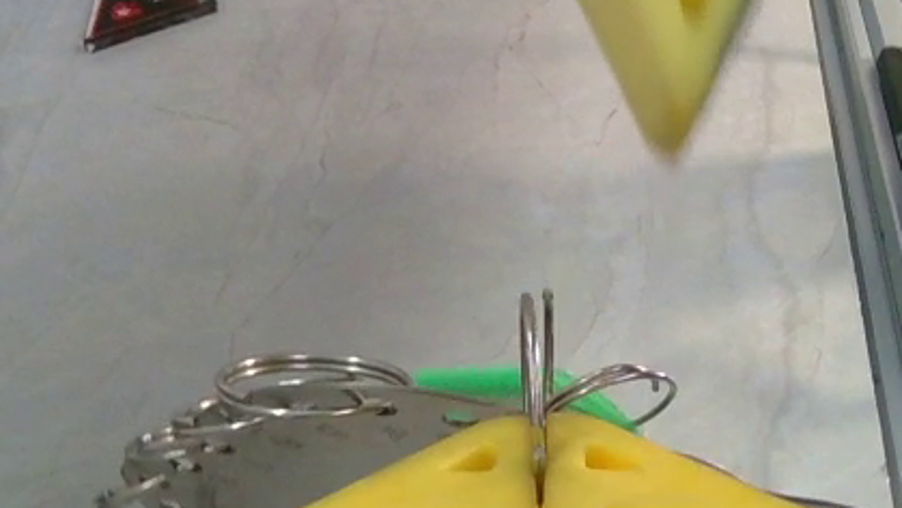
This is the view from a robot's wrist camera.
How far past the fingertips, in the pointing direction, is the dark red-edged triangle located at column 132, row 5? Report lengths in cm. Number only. 36.1
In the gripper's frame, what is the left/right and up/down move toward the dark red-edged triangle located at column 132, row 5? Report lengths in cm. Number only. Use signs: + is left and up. +21.1, -5.4
